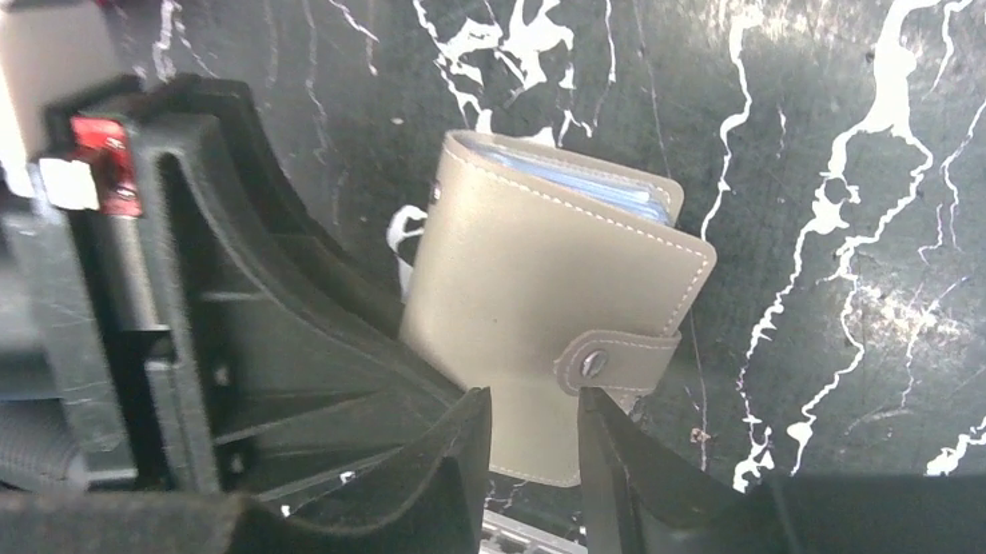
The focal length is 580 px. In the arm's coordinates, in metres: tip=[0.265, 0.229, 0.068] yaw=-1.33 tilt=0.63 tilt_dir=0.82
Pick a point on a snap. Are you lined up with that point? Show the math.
Snap: pixel (591, 362)
Where the gripper would land if lowered straight down: (567, 360)
Offset right in the image ≈ 0.006 m
Offset up in the image ≈ 0.000 m
Image right, in the arm's axes = (cos(yaw), sin(yaw)) = (cos(-1.33), sin(-1.33)) = (0.238, -0.971)
Image up, in the arm's axes = (-sin(yaw), cos(yaw)) = (0.971, 0.238)
Move = offset right * image right + offset up * image up = 0.006 * (0.238, -0.971) + 0.000 * (0.971, 0.238) = (0.001, -0.006) m
Goal = tip + move = (0.265, 0.229) + (0.001, -0.006) = (0.266, 0.223) m
Distance to move = sqrt(0.001^2 + (-0.006)^2) = 0.006 m
Lined up (within 0.02 m)? 0.006 < 0.02, so yes
